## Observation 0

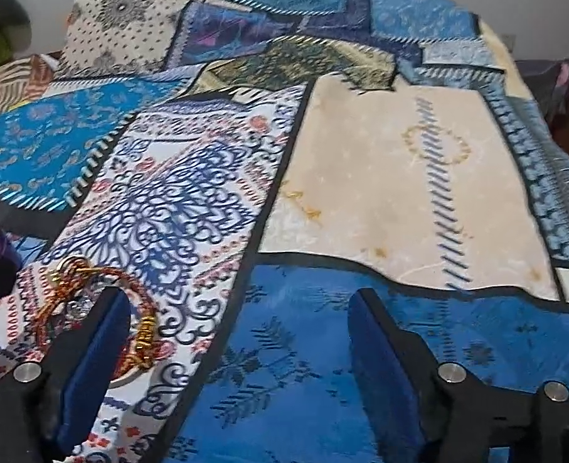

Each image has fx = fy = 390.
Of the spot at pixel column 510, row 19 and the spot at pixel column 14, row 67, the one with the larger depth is the spot at pixel column 510, row 19.
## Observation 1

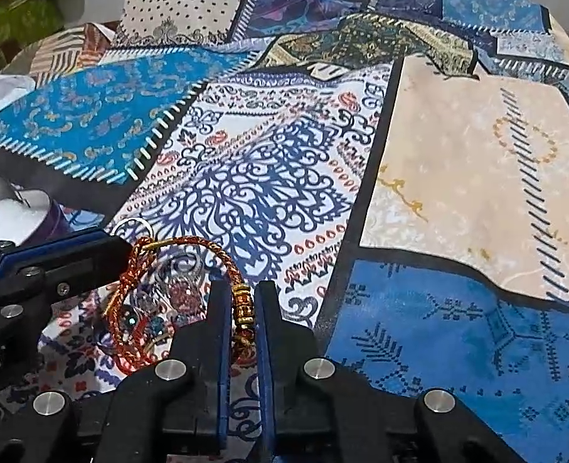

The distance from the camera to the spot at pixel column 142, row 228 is 17.8 cm.
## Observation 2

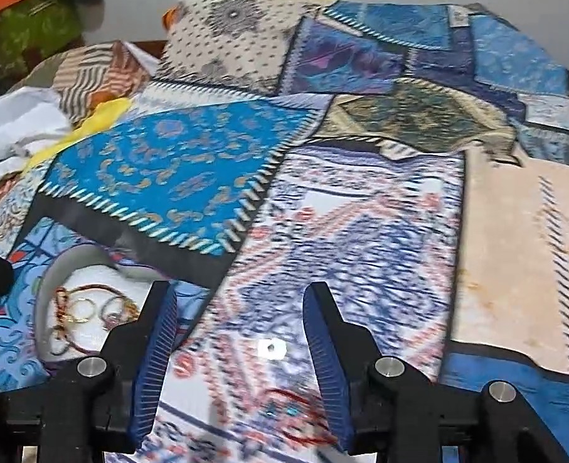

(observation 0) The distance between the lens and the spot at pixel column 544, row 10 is 120.4 cm.
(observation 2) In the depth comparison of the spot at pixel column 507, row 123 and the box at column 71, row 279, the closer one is the box at column 71, row 279.
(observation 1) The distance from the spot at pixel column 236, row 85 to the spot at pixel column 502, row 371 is 28.9 cm.
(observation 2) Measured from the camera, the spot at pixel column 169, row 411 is 17.9 cm away.
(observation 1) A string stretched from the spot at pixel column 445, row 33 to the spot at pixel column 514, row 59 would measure 11.4 cm.
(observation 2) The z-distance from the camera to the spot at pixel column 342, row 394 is 8.0 cm.
